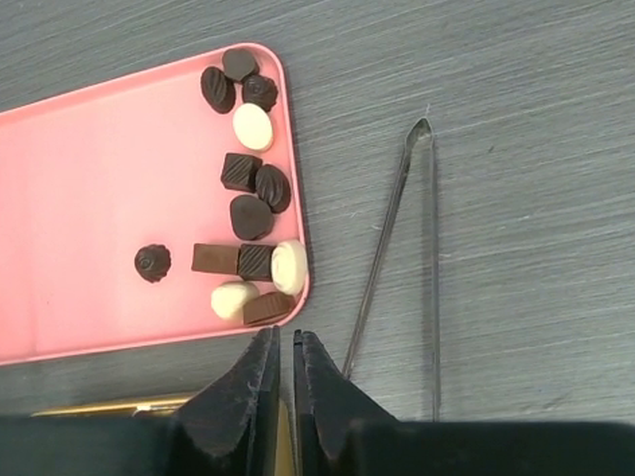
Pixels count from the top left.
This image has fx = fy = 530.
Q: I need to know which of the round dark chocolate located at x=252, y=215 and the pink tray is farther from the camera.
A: pink tray
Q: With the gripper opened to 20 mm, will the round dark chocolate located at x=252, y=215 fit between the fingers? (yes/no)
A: No.
